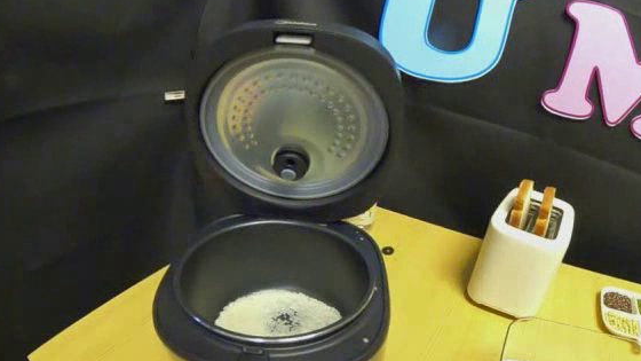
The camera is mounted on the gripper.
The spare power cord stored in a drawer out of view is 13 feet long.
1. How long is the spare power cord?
13 feet
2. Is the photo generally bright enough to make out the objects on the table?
Yes, it is well lit
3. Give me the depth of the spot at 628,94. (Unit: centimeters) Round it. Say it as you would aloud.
fifty-two centimetres
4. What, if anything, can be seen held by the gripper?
Nothing; no gripper is visible
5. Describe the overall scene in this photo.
A dark rice cooker with its lid open stands on a light wooden table, with white grains inside its pot. To the right is a white toaster holding slices of bread, and a small divided dish sits at the edge of the view. Black fabric hangs behind, decorated with large blue and pink letters.
